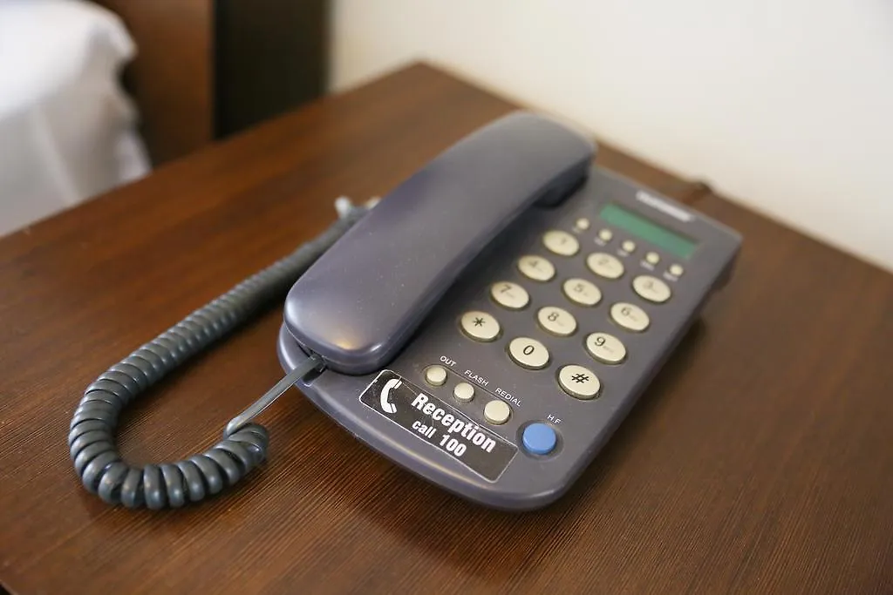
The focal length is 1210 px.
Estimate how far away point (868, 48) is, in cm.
64.5
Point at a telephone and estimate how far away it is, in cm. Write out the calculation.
Location: (454, 326)
Opposite edges: (74, 454), (733, 234)
Size in the image = √((733 - 74)² + (454 - 234)²) = 695 px
Physical size ≈ 29.9 cm
Depth = focal length × physical size / size in the image = 1210 × 29.9 / 695 = 52.1 cm
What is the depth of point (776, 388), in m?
0.574
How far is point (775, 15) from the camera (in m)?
0.667
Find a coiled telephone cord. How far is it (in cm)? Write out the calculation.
Location: (167, 360)
Opposite edges: (100, 496), (349, 205)
Size in the image = √((349 - 100)² + (496 - 205)²) = 383 px
Physical size ≈ 15.6 cm
Depth = focal length × physical size / size in the image = 1210 × 15.6 / 383 = 49.3 cm
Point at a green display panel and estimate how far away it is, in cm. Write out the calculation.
Location: (648, 230)
Opposite edges: (602, 209), (694, 251)
Size in the image = √((694 - 602)² + (251 - 209)²) = 101 px
Physical size ≈ 4.9 cm
Depth = focal length × physical size / size in the image = 1210 × 4.9 / 101 = 58.7 cm
